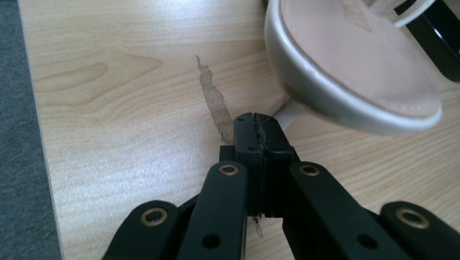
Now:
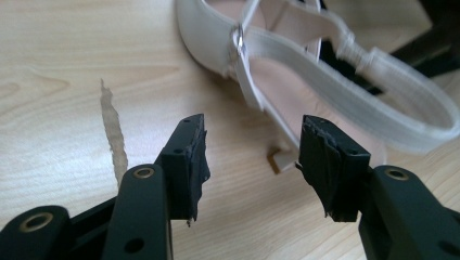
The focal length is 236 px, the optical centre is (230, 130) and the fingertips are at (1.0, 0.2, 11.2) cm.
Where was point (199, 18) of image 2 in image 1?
out of view
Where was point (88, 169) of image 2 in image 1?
[199, 165]
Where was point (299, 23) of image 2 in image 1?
out of view
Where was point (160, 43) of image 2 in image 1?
[252, 15]
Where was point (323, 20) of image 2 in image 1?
out of view
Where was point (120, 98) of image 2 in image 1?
[222, 76]
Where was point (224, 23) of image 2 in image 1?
out of view
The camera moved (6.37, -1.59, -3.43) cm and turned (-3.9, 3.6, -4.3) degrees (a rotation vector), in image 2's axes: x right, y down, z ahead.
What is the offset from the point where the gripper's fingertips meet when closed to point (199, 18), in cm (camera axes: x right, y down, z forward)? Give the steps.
Match in image 1: out of view, so can't triangulate
Estimated depth ≈ 15.6 cm
Right of the camera = (x − centre x) × depth ÷ focal length = (199 − 230) × 15.6 ÷ 236 = -2.0 cm
Down from the camera = (y − centre y) × depth ÷ focal length = (18 − 130) × 15.6 ÷ 236 = -7.4 cm
From the fingertips = (right, down, depth) − fingertips = (-2.0, -7.4, 15.6) − (1.0, 0.2, 11.2) = (-3.0, -7.6, 4.4) cm
Between the fingers? no
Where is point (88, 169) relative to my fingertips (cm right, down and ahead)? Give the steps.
Match in image 1: (199, 165)
Lens distortion: small
Without the rotation = (199, 165) rotated by (3.9, -3.6, 4.3) degrees = (182, 146)
Disparity in x = 182 − 88 = 94 px
Pixels from centre = 182 − 230 = -48 px
Depth = (focal length × move right − pixels from centre × move ahead) ÷ disparity = (236 × 6.37 − (-48) × (-3.43)) ÷ 94 = (1503.32 − 164.64) ÷ 94 = 1338.68 ÷ 94 = 14.2 cm
Right of the camera = (x − centre x) × depth ÷ focal length = (88 − 230) × 14.2 ÷ 236 = -8.5 cm
Down from the camera = (y − centre y) × depth ÷ focal length = (169 − 130) × 14.2 ÷ 236 = 2.3 cm
From the fingertips = (right, down, depth) − fingertips = (-8.5, 2.3, 14.2) − (1.0, 0.2, 11.2) = (-9.5, 2.1, 3.0) cm
Between the fingers? no
